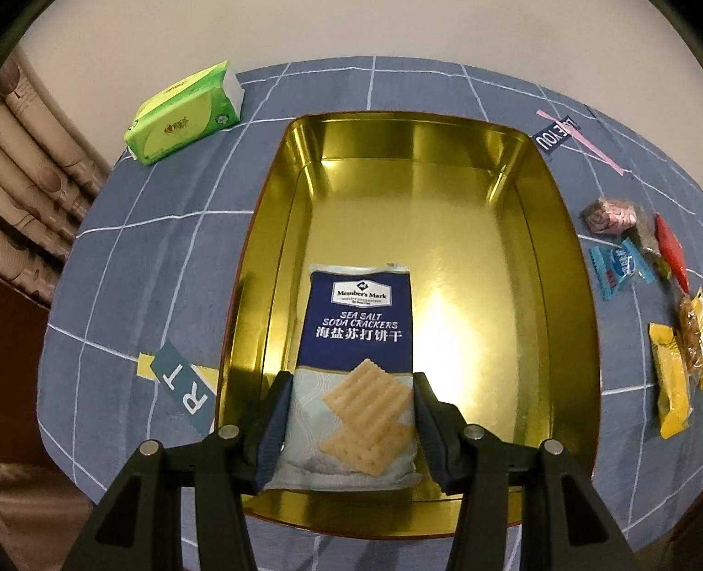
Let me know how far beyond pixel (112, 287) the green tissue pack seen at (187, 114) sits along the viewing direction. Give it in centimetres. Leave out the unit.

2.9

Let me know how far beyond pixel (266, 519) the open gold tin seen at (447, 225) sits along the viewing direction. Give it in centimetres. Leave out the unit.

10.0

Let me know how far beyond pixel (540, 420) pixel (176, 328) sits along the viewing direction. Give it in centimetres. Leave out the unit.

4.2

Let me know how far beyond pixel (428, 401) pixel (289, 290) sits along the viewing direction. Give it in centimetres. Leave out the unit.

7.5

